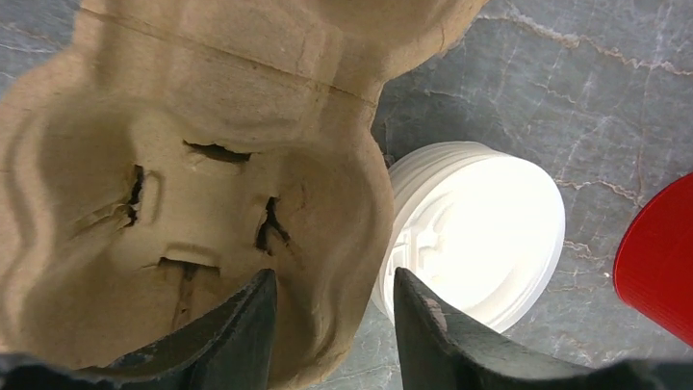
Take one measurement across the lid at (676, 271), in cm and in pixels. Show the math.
Actual size ≈ 9.2 cm
Opposite edges: (676, 181), (676, 335)
Apparent size = 335 - 181 = 154 px
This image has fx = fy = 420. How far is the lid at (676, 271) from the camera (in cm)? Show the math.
Distance from the camera = focal length * actual size / apparent size = 420 * 9.2 / 154 = 25.1 cm
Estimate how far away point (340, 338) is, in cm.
13.4
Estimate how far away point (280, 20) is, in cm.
9.4
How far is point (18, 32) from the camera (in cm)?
14.4
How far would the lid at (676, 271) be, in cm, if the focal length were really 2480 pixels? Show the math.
Distance from the camera = focal length * actual size / apparent size = 2480 * 9.2 / 154 = 148.2 cm
